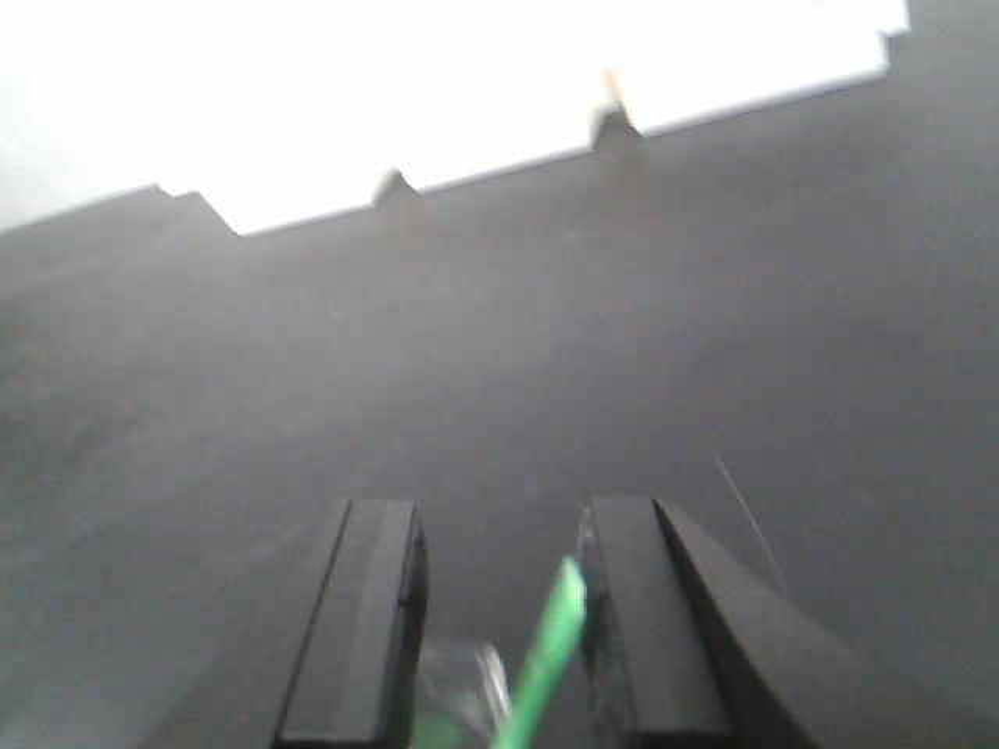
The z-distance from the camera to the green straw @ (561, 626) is 21.8 centimetres.
